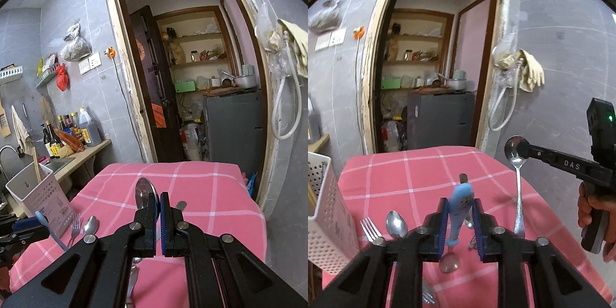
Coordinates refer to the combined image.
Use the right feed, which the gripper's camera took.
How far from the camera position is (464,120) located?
1.301m

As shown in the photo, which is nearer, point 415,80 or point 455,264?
point 455,264

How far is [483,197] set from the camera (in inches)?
12.33

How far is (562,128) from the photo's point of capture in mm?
581

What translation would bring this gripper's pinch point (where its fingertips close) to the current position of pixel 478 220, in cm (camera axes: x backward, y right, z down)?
(4.0, 1.3, -0.2)

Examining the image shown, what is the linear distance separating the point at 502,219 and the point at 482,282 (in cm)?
13.3

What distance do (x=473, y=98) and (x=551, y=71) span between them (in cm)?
78.3

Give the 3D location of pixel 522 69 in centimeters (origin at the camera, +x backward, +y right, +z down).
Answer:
(-64.9, 32.4, -46.1)

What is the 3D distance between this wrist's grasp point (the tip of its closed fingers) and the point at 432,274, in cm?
13.3

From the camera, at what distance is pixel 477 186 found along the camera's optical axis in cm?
34.6

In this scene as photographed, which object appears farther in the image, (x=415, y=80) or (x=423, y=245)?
(x=415, y=80)

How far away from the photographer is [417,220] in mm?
241

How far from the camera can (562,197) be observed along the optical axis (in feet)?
1.941

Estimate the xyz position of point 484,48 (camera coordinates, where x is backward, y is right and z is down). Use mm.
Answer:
(-796, 152, -717)

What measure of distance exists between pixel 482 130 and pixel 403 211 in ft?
2.660

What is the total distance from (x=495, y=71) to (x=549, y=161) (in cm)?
81.6

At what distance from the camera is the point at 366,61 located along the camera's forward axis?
47.6 cm

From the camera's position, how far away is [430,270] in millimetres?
158

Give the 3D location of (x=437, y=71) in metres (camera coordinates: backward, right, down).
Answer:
(-1.835, -0.345, -1.175)

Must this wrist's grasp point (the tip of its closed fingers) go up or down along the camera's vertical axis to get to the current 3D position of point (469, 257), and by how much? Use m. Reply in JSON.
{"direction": "down", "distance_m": 0.114}

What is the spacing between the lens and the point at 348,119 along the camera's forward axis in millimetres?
549

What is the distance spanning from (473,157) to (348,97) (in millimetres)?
648

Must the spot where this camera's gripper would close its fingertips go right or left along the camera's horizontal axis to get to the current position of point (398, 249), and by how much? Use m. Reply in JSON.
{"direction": "left", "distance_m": 0.032}

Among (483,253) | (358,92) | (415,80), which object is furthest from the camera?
(415,80)

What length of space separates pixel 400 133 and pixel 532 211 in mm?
1675

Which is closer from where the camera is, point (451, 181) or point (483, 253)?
point (483, 253)

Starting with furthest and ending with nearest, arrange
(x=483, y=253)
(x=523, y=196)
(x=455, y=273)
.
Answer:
(x=523, y=196) > (x=455, y=273) > (x=483, y=253)
